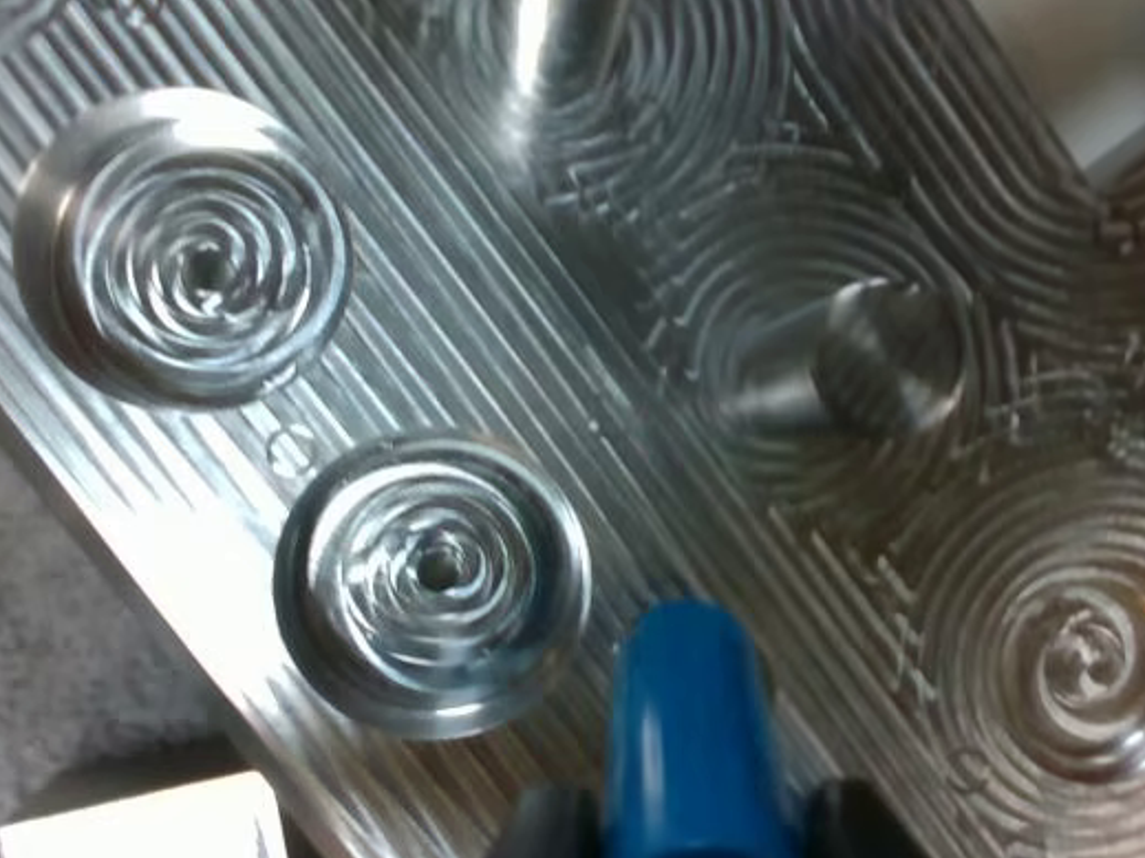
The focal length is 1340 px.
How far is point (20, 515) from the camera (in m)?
0.22
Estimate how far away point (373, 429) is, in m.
0.17
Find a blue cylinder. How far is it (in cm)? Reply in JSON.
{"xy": [693, 801], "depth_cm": 10.1}
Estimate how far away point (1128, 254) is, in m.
0.18
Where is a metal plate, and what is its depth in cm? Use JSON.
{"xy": [1033, 609], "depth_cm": 18.6}
